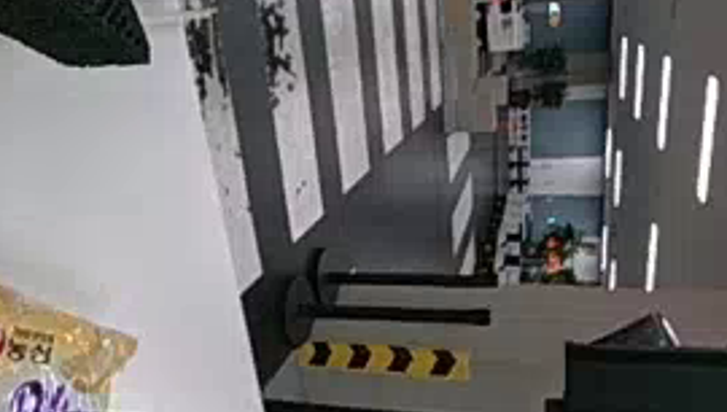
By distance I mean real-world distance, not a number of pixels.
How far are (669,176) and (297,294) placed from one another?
6.645 meters

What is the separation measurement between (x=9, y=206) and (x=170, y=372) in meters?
0.246

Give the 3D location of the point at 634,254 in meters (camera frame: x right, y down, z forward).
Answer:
(4.607, 0.830, 9.848)

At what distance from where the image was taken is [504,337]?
2.666 meters

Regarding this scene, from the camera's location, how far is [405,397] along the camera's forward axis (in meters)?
2.605

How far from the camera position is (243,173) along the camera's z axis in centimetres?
226.4

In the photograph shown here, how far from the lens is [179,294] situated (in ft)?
1.971

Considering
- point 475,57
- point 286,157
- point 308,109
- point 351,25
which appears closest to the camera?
point 286,157

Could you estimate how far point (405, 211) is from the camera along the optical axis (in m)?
4.828

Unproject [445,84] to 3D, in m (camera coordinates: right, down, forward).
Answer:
(0.921, -1.355, 6.641)

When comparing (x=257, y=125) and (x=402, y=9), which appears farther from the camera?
(x=402, y=9)

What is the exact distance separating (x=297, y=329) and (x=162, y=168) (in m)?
2.165

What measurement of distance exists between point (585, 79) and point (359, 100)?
11.819m

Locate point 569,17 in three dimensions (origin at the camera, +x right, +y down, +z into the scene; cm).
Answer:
(480.7, -439.7, 1381.7)

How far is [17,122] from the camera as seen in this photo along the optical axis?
1.390 feet

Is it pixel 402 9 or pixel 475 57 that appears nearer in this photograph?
pixel 402 9

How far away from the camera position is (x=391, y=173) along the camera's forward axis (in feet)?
14.575

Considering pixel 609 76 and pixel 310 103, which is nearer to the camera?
pixel 310 103

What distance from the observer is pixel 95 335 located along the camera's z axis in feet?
1.343

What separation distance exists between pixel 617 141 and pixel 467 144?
5588mm

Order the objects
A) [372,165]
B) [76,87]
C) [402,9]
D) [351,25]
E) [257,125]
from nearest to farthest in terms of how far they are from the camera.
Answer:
1. [76,87]
2. [257,125]
3. [351,25]
4. [372,165]
5. [402,9]

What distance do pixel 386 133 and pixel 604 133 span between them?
11364mm

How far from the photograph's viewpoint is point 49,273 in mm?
447
